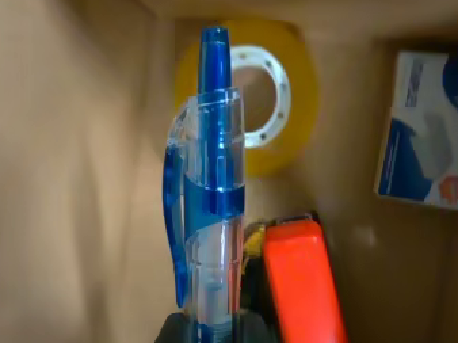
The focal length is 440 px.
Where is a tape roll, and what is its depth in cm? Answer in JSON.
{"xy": [267, 48], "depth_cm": 15.9}
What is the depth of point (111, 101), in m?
0.157
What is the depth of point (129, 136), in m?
0.177
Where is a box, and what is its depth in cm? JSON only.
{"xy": [445, 84], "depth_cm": 14.7}
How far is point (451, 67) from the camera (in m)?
0.146
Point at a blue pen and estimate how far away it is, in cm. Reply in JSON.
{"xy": [205, 164], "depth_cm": 7.9}
